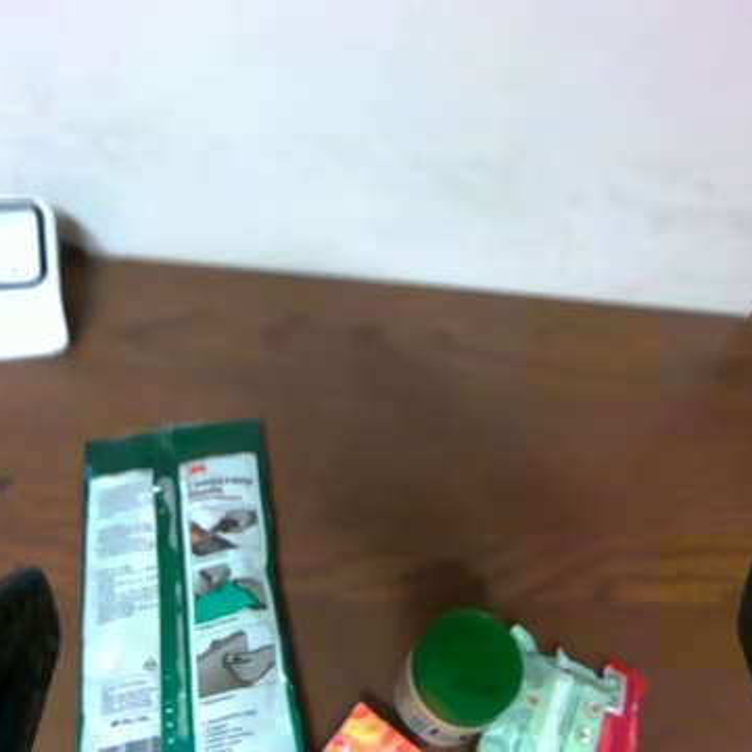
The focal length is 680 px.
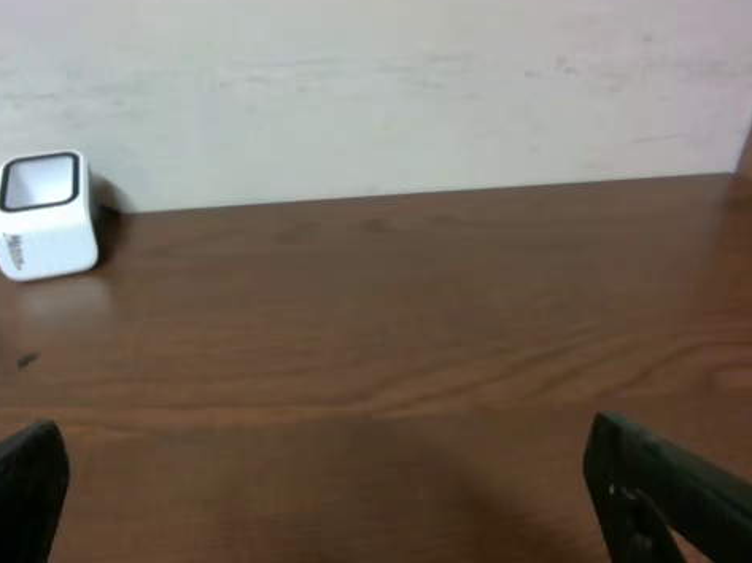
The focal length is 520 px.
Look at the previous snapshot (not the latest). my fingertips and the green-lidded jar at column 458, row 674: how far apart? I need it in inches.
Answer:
13.6 in, roughly.
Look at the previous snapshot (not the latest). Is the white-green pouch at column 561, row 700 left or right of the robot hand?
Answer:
Should be right.
